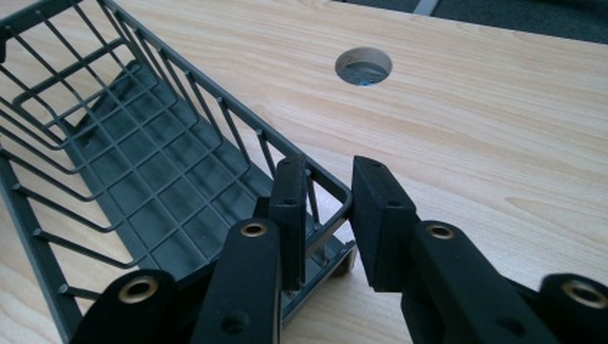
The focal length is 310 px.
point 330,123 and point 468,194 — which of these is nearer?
point 468,194

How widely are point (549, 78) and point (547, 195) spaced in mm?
108

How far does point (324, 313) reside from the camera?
176mm

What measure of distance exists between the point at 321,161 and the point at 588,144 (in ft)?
0.59

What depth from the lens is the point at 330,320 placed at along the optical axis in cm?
17.4

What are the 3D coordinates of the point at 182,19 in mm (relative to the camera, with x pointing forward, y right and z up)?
(343, -133, 169)

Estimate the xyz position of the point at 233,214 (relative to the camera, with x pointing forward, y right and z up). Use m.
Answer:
(0.217, -0.049, -0.030)

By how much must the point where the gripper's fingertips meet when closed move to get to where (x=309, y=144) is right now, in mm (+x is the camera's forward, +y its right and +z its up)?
(125, -5, 28)

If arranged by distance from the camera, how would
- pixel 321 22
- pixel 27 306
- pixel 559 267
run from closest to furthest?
pixel 559 267 < pixel 27 306 < pixel 321 22

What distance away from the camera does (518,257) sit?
0.586 feet

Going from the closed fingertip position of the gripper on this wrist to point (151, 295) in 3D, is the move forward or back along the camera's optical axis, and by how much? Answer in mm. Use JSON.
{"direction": "back", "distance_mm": 55}

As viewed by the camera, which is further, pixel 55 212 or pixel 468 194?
pixel 55 212

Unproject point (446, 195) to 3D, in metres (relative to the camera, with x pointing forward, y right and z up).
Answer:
(0.203, 0.093, -0.016)

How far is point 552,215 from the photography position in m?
0.19

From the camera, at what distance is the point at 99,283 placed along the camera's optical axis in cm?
20.1

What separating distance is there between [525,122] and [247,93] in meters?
0.22

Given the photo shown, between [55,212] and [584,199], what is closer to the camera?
[584,199]

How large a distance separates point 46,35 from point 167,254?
333 millimetres

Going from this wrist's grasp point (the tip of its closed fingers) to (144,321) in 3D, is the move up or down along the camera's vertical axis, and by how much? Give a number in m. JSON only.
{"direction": "down", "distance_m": 0.019}

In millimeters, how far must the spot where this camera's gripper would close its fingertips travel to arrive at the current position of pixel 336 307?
96

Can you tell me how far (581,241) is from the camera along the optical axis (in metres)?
0.18

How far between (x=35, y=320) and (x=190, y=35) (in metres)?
0.28

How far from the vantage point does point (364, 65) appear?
11.06 inches

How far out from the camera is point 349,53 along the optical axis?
28.6 cm

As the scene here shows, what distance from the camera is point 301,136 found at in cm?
24.1

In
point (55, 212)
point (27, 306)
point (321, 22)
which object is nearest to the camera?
point (27, 306)

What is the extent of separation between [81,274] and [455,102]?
294 mm
